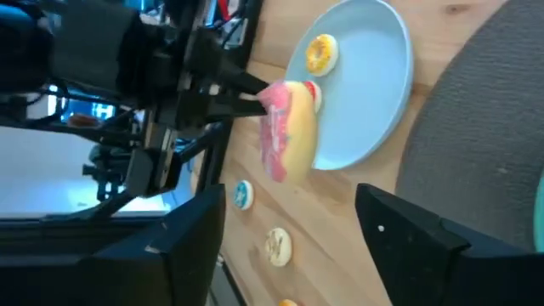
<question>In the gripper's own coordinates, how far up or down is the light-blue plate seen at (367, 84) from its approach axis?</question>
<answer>up: 2.1 cm</answer>
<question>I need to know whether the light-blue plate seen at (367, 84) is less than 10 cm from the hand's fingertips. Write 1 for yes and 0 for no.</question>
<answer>0</answer>
